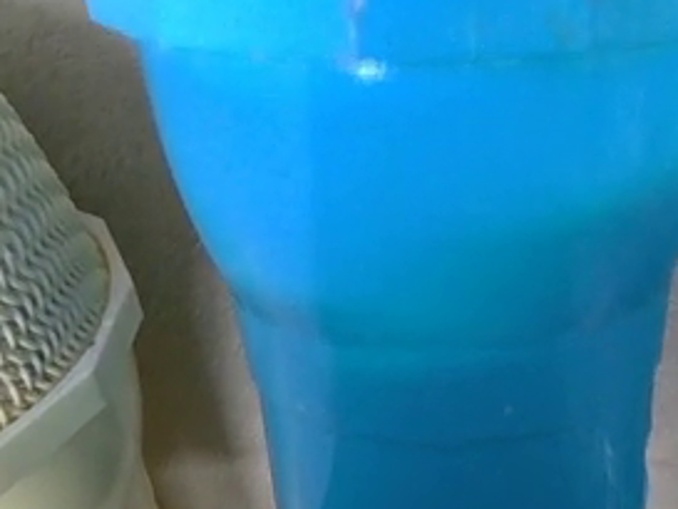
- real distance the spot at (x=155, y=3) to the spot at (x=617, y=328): 3.9 cm
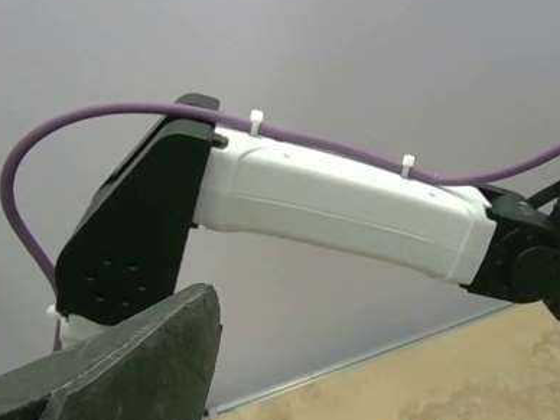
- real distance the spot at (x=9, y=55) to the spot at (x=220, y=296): 34.2 cm
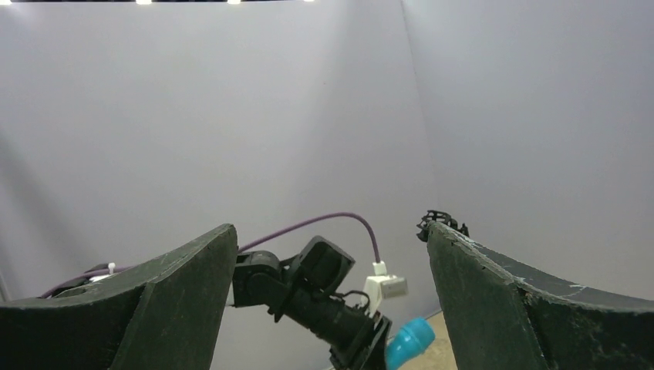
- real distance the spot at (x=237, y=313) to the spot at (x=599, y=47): 89.3 cm
